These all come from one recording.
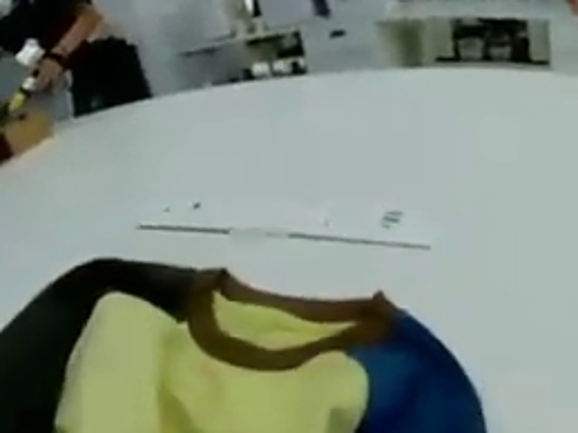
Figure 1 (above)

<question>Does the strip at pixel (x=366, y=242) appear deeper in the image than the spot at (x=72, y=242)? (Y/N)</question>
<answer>N</answer>
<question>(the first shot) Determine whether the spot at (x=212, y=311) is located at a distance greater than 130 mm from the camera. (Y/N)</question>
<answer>Y</answer>
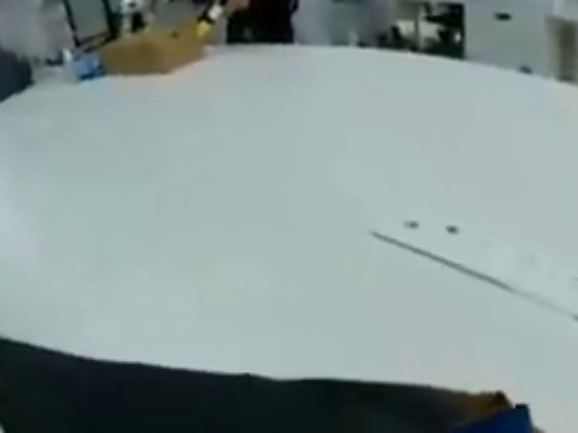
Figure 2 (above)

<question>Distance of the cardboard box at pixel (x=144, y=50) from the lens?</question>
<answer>1087 mm</answer>
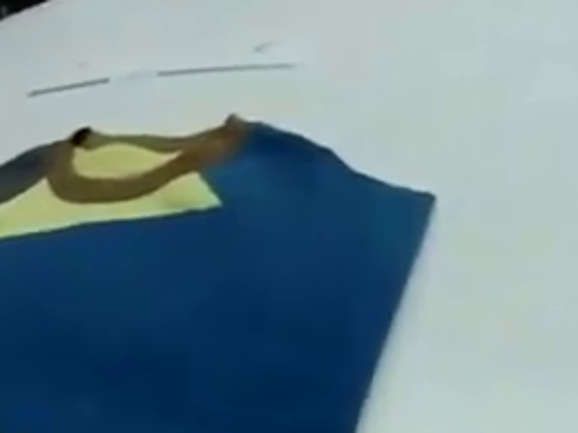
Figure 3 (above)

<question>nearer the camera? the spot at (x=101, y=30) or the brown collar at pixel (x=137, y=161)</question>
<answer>The brown collar at pixel (x=137, y=161)</answer>
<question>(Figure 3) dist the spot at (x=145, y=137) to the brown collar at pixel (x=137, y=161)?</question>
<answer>29 mm</answer>
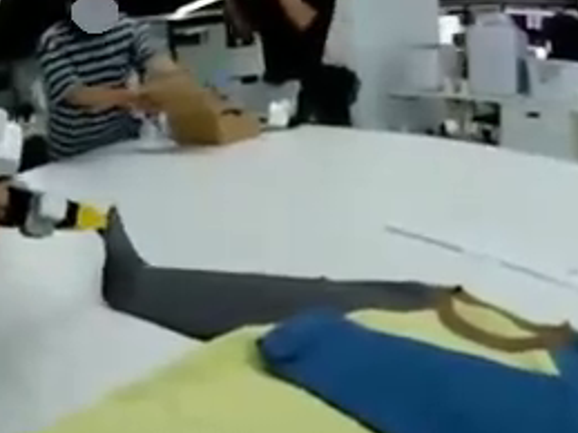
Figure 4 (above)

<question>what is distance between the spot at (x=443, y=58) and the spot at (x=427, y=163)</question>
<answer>1958 mm</answer>
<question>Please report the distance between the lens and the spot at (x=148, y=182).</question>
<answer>1082 mm</answer>
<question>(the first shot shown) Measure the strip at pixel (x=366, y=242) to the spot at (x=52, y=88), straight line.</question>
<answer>1347 mm</answer>
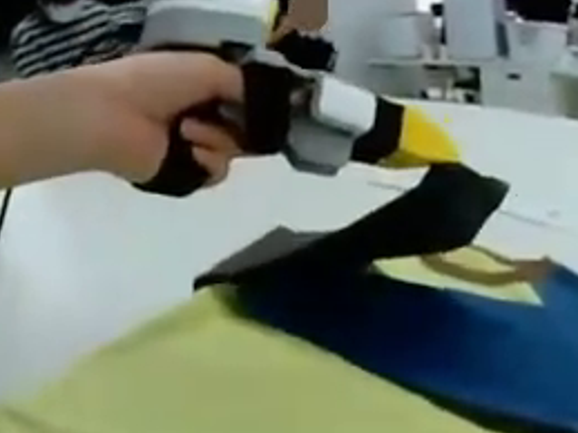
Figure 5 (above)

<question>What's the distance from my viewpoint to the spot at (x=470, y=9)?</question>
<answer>2292 mm</answer>
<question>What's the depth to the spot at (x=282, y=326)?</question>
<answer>353 mm</answer>
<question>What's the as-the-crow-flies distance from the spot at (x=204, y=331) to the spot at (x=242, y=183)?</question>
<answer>390 mm</answer>
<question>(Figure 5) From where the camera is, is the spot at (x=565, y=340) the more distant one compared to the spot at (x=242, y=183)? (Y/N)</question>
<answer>N</answer>
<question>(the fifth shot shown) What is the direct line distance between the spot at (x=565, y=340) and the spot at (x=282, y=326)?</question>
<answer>211 mm</answer>
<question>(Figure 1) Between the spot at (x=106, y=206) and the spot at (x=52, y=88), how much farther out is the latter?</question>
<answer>784 mm</answer>
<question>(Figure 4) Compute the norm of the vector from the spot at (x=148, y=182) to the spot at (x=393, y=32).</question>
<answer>2496 mm</answer>
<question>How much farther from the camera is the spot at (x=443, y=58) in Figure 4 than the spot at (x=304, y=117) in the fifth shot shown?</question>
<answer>2401 mm</answer>
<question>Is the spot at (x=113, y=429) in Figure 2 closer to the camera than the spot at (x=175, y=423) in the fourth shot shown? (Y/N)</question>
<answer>Y</answer>
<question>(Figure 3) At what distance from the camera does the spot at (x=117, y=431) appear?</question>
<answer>136 mm</answer>
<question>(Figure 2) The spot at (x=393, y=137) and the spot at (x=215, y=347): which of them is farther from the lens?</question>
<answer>The spot at (x=393, y=137)</answer>
